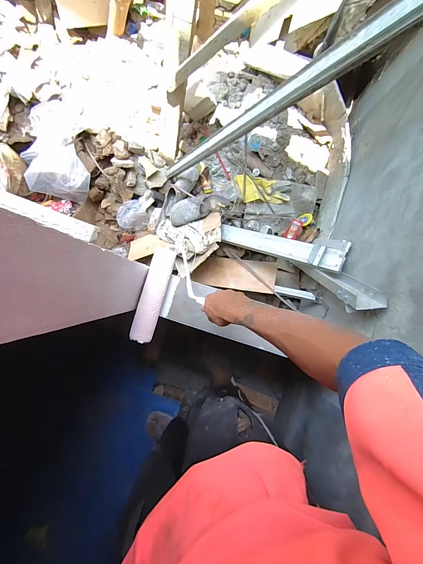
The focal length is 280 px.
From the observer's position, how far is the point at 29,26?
1320mm

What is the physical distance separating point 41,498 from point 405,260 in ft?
5.53

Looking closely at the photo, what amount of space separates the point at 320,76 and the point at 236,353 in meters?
1.06

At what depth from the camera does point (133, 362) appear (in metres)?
1.29

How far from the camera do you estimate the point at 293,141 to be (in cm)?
137.2

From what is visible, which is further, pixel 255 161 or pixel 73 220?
pixel 255 161

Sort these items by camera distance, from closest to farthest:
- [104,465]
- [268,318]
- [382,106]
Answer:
[268,318] < [382,106] < [104,465]

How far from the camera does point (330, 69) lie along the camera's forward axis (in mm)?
479

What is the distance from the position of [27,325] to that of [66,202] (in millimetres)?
1308

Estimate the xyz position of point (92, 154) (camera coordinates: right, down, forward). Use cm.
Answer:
(-57.8, -61.7, 129.9)

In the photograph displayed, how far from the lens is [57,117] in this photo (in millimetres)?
1233

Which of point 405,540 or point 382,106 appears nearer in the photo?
point 405,540

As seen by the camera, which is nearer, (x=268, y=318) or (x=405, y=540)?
(x=405, y=540)

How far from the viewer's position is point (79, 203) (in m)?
1.40

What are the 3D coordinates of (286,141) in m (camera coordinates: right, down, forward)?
(0.351, -0.664, 1.281)

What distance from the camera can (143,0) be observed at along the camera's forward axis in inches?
58.31

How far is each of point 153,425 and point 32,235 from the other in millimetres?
1238

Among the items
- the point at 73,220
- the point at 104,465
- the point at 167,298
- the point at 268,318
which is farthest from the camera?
the point at 104,465

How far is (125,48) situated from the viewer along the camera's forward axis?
1.34 metres

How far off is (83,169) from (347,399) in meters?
1.42

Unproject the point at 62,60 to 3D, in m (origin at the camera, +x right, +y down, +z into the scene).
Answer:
(-0.740, -1.096, 1.292)

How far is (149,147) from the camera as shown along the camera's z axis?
52.44 inches

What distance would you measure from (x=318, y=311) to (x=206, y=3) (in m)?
1.35
